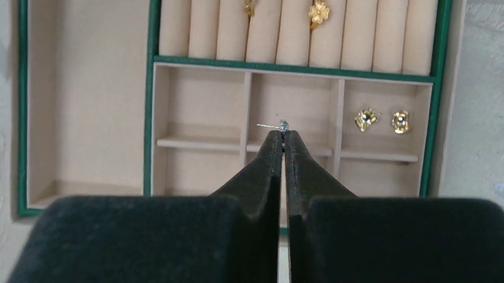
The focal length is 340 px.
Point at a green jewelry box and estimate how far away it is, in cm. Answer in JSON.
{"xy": [138, 119], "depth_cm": 18.5}
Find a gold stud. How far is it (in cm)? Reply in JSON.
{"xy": [366, 119], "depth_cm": 18.7}
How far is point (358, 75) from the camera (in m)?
0.17
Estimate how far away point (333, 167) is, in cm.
17.9
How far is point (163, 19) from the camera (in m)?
0.17
